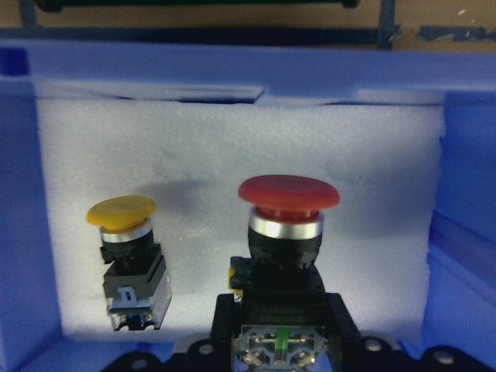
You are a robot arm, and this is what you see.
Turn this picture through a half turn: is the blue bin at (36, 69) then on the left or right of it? Right
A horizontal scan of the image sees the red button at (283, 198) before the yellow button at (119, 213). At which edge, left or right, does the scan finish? Left
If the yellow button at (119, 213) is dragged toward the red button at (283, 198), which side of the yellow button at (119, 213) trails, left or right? Left
